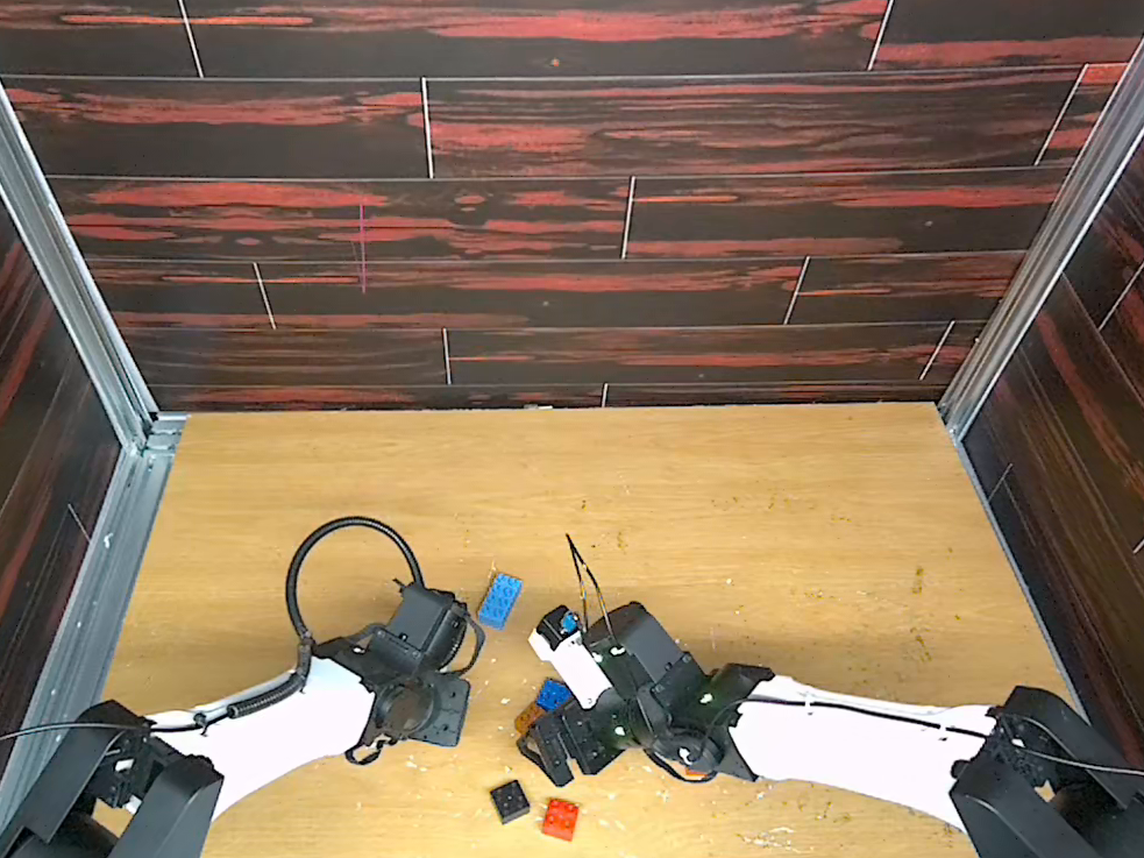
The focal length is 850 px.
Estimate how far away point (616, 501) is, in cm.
114.0
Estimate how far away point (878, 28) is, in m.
0.833
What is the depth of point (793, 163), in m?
0.937
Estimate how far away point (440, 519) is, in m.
1.124
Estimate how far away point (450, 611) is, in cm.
74.8
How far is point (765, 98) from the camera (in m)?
0.882
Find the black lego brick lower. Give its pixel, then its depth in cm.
(507, 799), 87.1 cm
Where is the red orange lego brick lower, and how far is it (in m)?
(560, 820), 0.857 m
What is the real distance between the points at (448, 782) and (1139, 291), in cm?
89.0
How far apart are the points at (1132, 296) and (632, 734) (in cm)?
71.7
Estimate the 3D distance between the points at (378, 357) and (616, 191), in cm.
40.0
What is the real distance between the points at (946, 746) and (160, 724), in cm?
46.1
